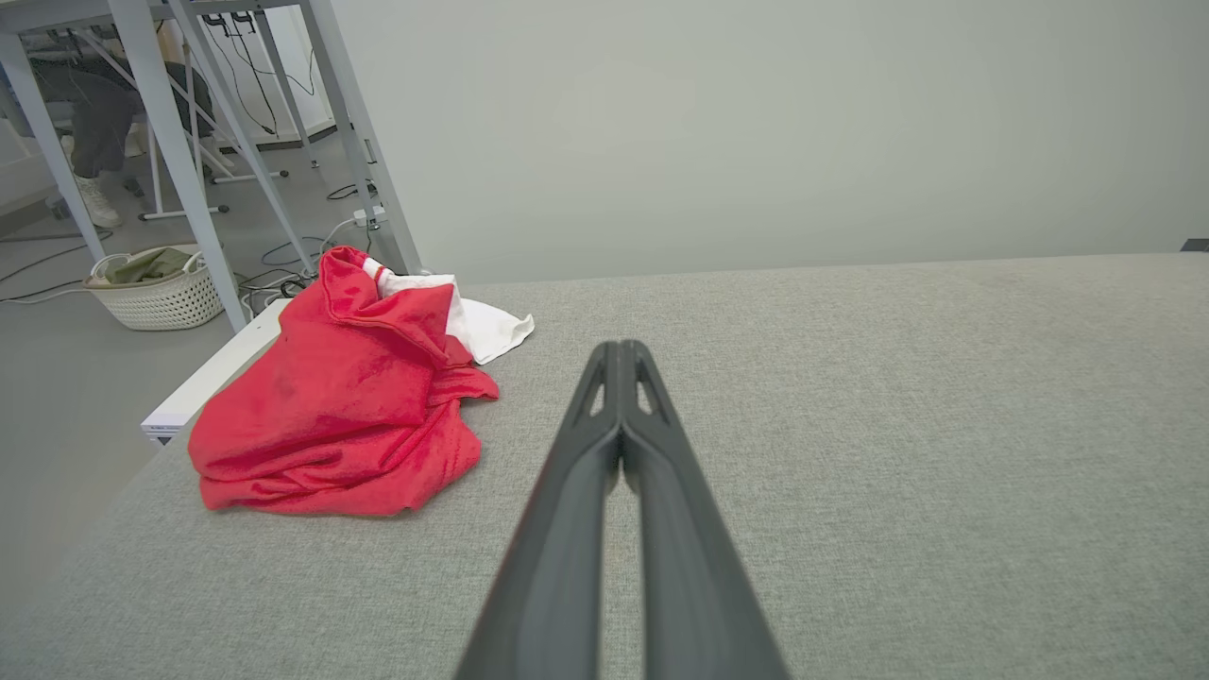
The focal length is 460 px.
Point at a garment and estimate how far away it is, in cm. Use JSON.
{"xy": [333, 433], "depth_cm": 27.8}
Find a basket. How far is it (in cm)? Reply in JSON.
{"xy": [174, 303], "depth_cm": 107.8}
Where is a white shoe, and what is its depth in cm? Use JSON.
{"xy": [86, 185], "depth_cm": 172.7}
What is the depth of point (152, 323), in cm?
111.3
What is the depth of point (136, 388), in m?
0.967
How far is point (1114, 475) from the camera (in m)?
0.237
